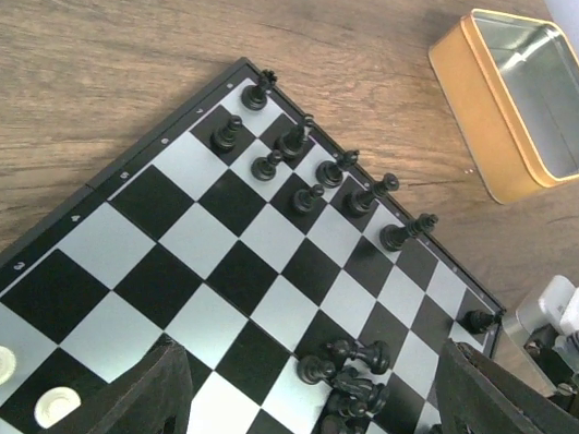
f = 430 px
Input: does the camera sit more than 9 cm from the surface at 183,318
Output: yes
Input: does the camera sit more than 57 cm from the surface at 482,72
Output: no
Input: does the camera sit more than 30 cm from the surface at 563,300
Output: no
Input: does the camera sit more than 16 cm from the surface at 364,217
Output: yes
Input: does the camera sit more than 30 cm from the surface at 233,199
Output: no
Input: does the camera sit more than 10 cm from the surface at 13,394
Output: yes
